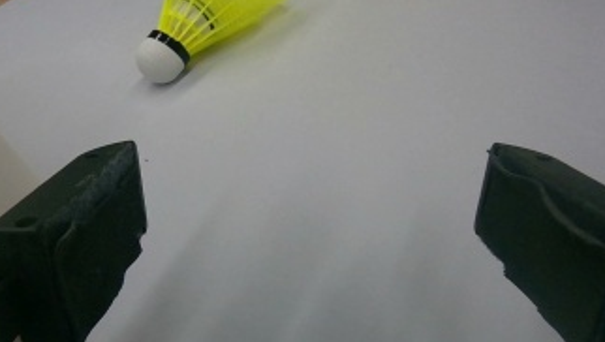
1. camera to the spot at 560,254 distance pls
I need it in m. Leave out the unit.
0.074
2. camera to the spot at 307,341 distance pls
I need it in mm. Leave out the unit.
126
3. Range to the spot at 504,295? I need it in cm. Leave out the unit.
12.8
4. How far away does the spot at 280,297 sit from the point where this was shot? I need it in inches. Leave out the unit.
5.4
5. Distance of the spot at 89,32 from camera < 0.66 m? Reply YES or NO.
YES
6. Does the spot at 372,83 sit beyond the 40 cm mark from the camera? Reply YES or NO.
NO
